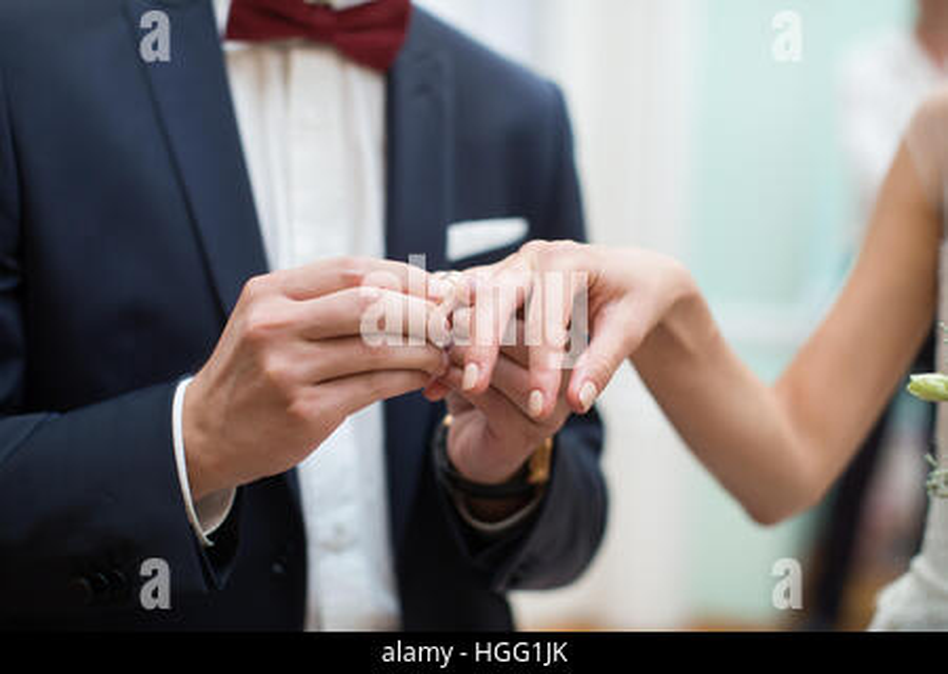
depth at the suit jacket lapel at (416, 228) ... 90.3 centimeters
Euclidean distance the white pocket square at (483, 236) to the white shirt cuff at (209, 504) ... 24.8 centimeters
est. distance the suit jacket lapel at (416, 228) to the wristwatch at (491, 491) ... 17.4 centimeters
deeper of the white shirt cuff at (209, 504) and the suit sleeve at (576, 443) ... The suit sleeve
